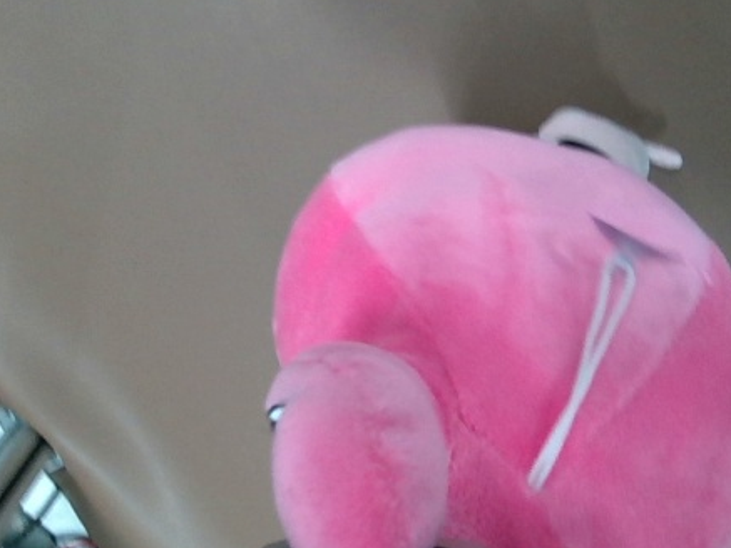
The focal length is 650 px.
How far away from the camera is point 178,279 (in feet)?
1.814

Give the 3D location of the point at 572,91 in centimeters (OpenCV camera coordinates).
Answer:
(16.0, -14.1, 48.7)

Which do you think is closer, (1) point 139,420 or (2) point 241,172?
(2) point 241,172

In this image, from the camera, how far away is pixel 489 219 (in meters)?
0.184

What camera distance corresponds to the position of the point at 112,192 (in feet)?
1.716

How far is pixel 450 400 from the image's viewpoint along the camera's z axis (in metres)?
0.176

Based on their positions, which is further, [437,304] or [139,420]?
[139,420]

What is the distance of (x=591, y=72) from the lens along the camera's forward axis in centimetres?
48.2

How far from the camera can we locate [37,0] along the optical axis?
1.536 feet

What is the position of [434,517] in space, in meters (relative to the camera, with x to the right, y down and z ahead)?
(0.013, 0.047, 0.123)

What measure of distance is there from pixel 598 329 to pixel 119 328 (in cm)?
48.2

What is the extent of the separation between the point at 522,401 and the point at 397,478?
67 millimetres

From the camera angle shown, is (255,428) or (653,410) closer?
(653,410)

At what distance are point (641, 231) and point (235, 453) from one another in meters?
0.523

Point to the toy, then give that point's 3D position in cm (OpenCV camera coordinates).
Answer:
[554,373], at (5.3, 2.8, 17.6)

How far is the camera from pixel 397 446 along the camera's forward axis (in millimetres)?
125

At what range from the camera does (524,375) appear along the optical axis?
0.582ft
